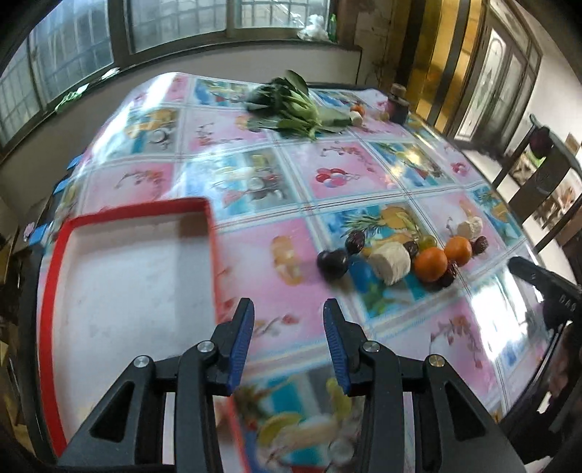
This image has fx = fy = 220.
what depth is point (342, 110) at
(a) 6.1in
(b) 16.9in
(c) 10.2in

b

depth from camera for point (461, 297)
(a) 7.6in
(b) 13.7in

a

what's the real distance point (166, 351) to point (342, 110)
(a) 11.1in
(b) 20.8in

b

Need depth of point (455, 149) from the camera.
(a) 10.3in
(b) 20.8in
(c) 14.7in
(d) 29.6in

c

